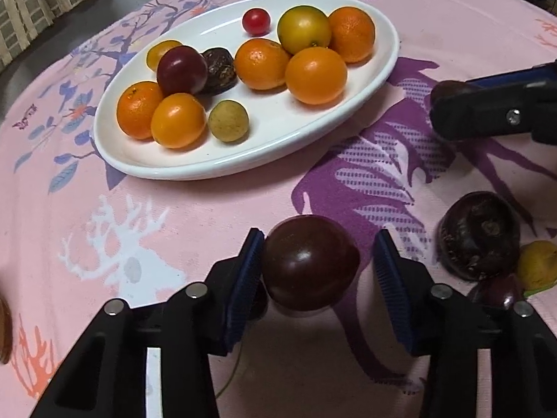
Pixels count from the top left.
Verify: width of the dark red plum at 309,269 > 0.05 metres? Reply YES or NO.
NO

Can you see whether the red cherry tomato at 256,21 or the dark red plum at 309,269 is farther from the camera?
The red cherry tomato lies farther out.

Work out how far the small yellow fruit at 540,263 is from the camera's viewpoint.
Around 0.093 metres.

